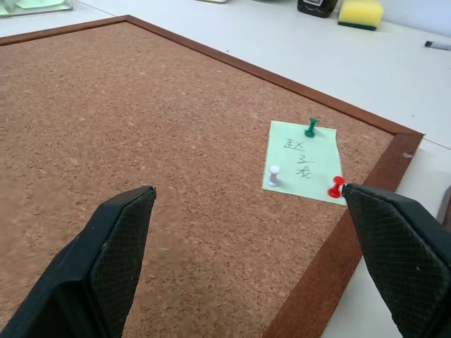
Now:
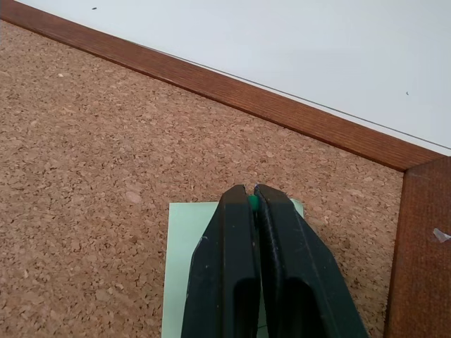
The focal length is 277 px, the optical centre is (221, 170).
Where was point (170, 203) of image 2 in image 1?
[272, 121]
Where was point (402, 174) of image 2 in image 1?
[393, 135]
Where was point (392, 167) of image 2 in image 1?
[388, 132]
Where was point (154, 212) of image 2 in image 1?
[263, 122]
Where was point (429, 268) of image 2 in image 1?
[396, 163]
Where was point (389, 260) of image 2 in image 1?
[376, 159]
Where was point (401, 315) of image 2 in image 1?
[377, 173]
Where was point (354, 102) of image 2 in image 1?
[375, 111]
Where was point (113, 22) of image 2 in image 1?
[239, 57]
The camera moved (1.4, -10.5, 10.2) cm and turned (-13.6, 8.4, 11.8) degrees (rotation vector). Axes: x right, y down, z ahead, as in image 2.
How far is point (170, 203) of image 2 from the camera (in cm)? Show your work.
Same point in image 1: (272, 121)
Lens distortion: small
Without the rotation = (272, 121) rotated by (13.6, -8.4, -11.8) degrees = (214, 44)
Parallax in y = 44 − 203 = -159 px
Pixels from centre = 44 − 170 = -126 px
Depth = (focal length × move down − pixels from centre × move ahead) ÷ parallax = (277 × (-10.5) − (-126) × 10.2) ÷ (-159) = (-2908.5 − (-1285.2)) ÷ (-159) = -1623.3 ÷ (-159) = 10.2 cm
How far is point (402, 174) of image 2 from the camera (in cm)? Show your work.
Same point in image 1: (393, 135)
Lens distortion: small
Without the rotation = (393, 135) rotated by (13.6, -8.4, -11.8) degrees = (334, 39)
Parallax in y = 39 − 174 = -135 px
Pixels from centre = 39 − 170 = -131 px
Depth = (focal length × move down − pixels from centre × move ahead) ÷ parallax = (277 × (-10.5) − (-131) × 10.2) ÷ (-135) = (-2908.5 − (-1336.2)) ÷ (-135) = -1572.3 ÷ (-135) = 11.6 cm
